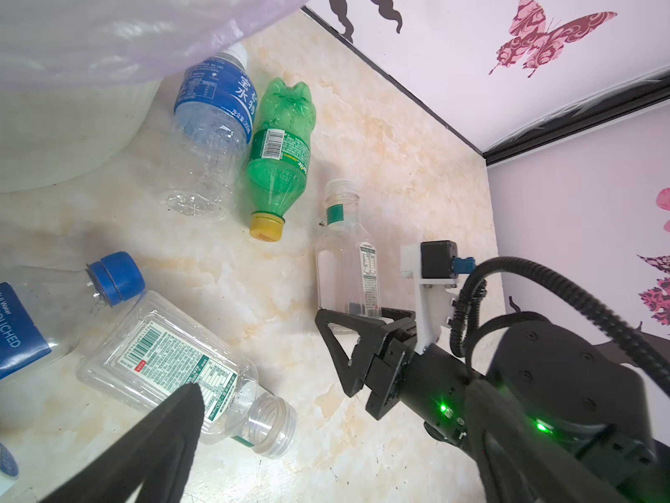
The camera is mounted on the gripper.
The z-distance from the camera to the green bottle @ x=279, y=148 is 26 cm.
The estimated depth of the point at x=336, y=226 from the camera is 32 cm.
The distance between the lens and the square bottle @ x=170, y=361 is 18 cm.
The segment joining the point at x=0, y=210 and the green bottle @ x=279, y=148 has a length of 19 cm.
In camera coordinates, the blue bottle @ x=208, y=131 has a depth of 22 cm.
